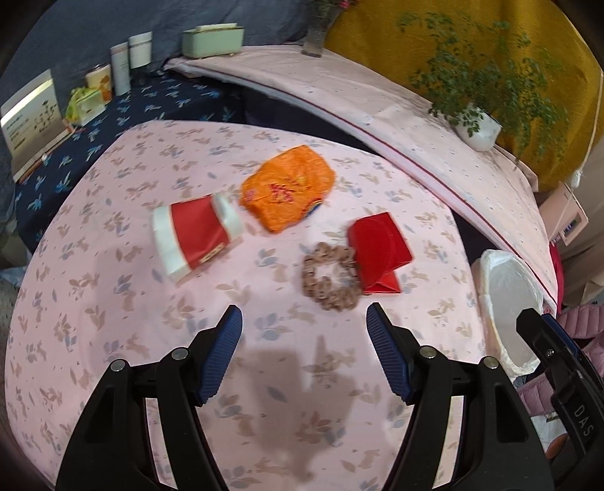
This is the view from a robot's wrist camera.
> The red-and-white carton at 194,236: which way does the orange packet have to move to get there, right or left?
Left
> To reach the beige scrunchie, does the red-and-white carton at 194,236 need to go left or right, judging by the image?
Right
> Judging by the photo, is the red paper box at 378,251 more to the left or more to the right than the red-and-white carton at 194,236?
Right
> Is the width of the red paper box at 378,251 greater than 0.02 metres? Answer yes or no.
Yes
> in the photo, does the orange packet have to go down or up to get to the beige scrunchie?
Down
